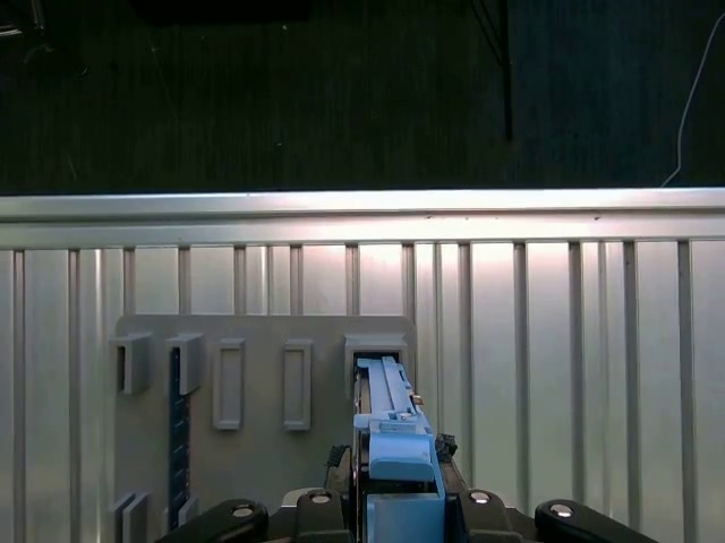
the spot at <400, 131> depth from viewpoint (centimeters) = 114.0
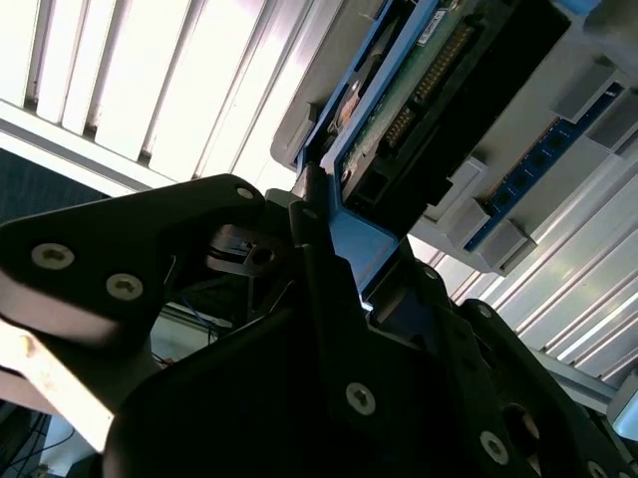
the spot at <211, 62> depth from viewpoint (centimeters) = 25.1
